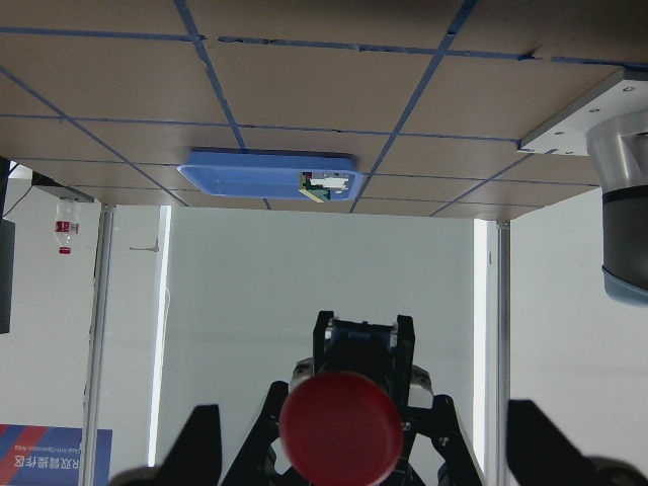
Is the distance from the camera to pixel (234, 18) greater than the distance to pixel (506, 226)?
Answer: no
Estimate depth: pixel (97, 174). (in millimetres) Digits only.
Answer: 1024
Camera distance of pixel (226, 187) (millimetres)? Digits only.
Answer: 1043
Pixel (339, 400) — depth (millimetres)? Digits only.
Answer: 149
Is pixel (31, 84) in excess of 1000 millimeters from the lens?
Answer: no
